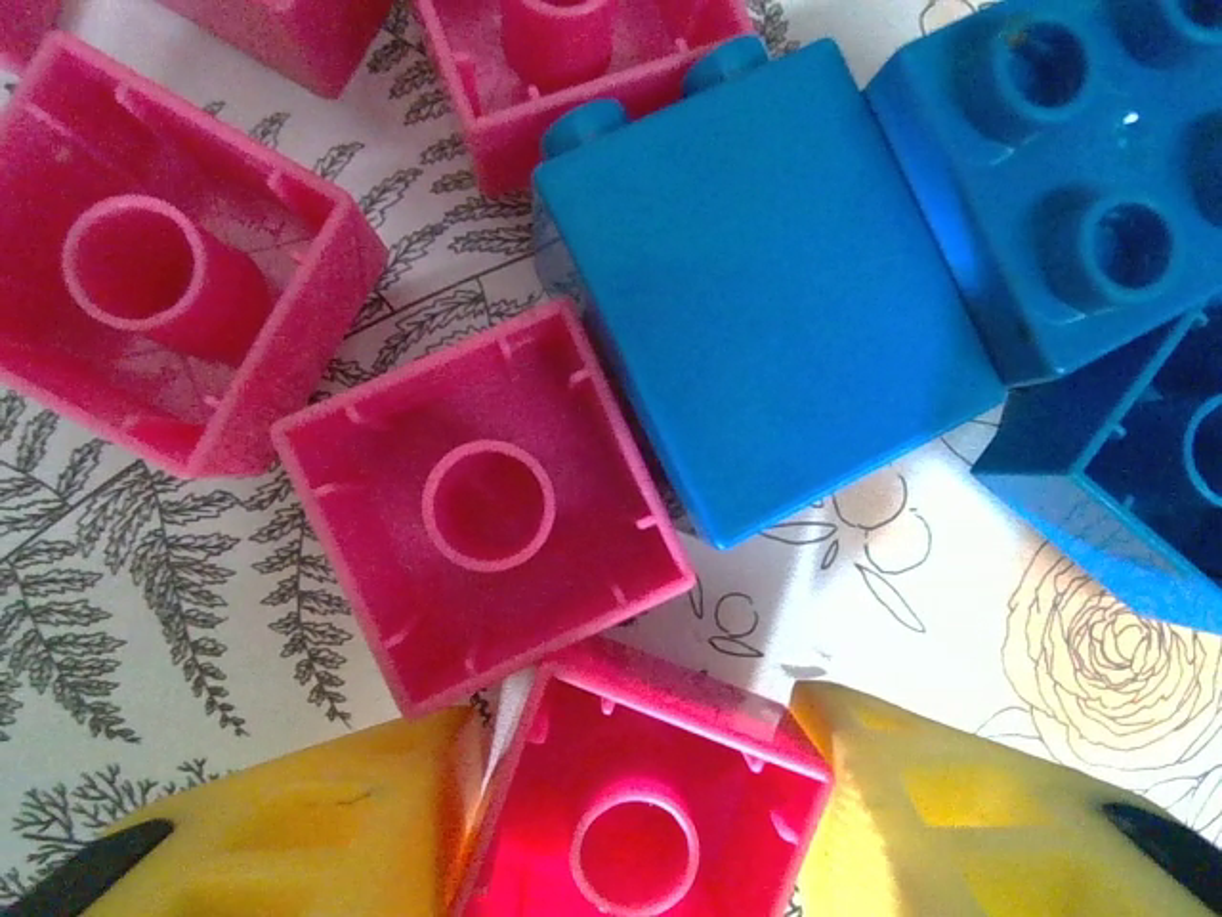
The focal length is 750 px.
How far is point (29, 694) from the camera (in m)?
0.09
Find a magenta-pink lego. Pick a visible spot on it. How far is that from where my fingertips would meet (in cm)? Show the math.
Where the fingertips would meet: pixel (631, 732), depth ≈ 9.4 cm
Magenta-pink lego: pixel (111, 295), depth ≈ 7.5 cm
Forward = object depth − fingertip depth = 7.5 − 9.4 = -1.9 cm
Right of the fingertips ≈ -5.3 cm
Down from the fingertips ≈ -5.1 cm
Straight-line distance = √(forward² + right² + down²) = √((-1.9)² + (-5.3)² + (-5.1)²) = 7.6 cm
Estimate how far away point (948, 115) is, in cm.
6.3
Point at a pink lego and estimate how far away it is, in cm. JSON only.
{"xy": [485, 507], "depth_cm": 8.1}
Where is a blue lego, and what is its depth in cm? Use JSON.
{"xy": [1054, 125], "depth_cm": 6.0}
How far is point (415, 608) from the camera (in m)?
0.08
